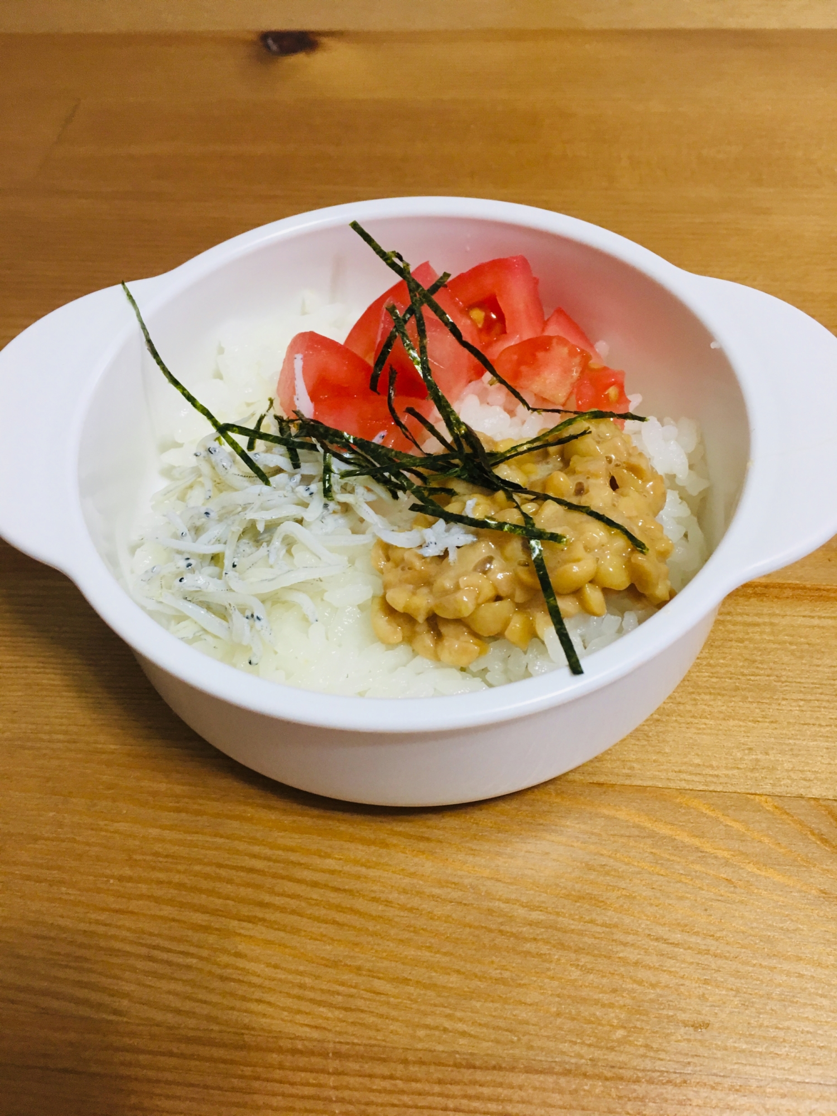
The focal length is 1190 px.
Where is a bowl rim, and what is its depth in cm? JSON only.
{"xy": [452, 704], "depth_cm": 19.7}
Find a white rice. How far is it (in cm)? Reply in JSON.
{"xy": [318, 550], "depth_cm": 24.3}
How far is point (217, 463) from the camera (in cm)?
25.7
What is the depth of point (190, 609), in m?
0.239
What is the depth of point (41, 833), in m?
0.240
